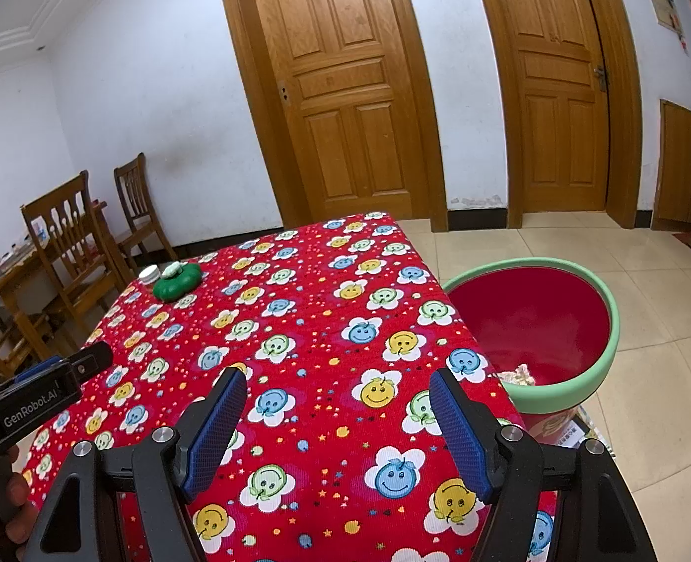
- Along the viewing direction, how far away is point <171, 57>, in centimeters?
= 130.4
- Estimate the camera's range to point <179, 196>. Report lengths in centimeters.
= 186.5
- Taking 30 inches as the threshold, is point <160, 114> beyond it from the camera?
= Yes
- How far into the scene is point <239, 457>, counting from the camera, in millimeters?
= 191
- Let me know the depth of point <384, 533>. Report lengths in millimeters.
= 129
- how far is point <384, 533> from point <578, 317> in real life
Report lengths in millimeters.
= 372
